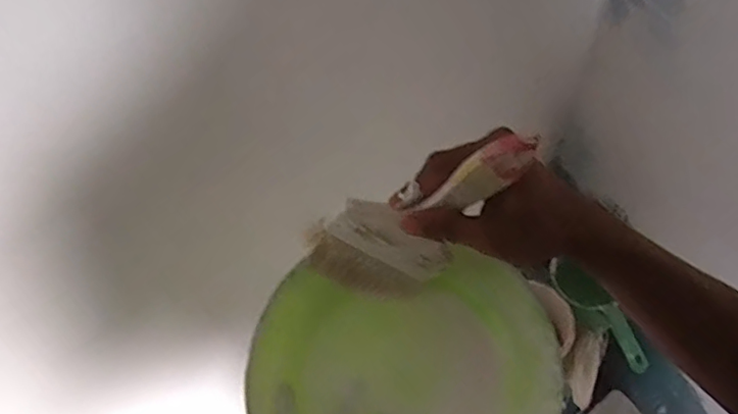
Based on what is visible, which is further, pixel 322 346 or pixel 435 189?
pixel 322 346

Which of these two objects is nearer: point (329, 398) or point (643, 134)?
point (329, 398)

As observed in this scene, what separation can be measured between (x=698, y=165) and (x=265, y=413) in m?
0.74

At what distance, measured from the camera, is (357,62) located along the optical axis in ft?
3.40

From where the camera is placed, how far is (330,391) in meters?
0.42

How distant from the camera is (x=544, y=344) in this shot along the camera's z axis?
1.357 ft

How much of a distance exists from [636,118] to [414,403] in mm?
659

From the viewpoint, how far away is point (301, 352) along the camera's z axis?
42.3cm

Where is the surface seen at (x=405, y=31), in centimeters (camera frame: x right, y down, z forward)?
(6.5, -30.2, 100.6)

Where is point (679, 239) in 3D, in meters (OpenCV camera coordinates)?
(0.538, 0.056, 0.966)

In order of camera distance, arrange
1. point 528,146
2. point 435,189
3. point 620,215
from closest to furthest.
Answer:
point 528,146 < point 435,189 < point 620,215

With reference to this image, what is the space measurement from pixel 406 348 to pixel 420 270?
0.06m

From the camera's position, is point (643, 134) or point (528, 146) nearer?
point (528, 146)

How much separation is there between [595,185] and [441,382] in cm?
71.8

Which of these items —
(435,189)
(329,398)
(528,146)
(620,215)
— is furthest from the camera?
(620,215)

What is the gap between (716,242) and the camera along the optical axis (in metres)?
0.91

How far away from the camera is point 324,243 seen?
42.5 centimetres

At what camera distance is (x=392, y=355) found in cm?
43.8

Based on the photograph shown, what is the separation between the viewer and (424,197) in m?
0.38

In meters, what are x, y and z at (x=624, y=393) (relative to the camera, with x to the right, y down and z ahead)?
(0.606, 0.443, 1.330)

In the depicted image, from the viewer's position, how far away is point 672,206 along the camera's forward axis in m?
0.94

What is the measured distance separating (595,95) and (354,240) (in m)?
0.65

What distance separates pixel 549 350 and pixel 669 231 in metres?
0.69
